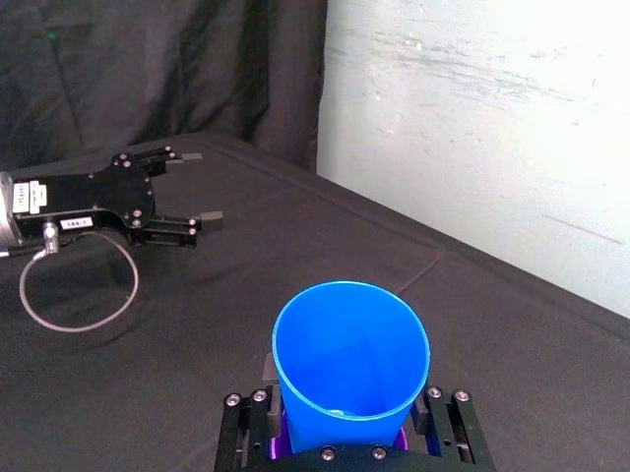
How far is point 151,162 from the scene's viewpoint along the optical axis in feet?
1.16

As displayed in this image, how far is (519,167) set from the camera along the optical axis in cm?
66.9

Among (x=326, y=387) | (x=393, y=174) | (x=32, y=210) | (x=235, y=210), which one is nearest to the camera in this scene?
(x=326, y=387)

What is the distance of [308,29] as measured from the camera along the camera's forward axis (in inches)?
28.87

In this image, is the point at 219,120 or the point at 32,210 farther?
the point at 219,120

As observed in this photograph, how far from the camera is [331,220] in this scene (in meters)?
0.53

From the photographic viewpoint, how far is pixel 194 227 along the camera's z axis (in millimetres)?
317

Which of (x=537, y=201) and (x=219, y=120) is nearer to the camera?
(x=537, y=201)

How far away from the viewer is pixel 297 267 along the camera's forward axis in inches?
17.43

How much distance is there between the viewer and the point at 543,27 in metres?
0.57

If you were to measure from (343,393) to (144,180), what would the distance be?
247 millimetres

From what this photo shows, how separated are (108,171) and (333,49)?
69.6 cm

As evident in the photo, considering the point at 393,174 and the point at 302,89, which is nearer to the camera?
the point at 302,89

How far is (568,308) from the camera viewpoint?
401 millimetres

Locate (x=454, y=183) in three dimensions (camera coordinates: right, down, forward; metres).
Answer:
(0.270, -0.118, 0.773)

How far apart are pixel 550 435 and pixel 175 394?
0.29 metres

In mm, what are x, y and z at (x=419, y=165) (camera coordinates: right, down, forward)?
(213, -162, 820)

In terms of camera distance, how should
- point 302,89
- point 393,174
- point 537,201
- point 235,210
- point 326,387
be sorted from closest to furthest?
point 326,387 < point 235,210 < point 537,201 < point 302,89 < point 393,174

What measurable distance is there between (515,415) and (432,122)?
23.45 inches

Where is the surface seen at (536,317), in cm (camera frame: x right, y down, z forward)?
(22.1, 7.6, 39.0)

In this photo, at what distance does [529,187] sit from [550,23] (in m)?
0.25

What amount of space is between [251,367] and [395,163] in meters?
0.65

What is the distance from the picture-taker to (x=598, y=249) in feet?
2.04
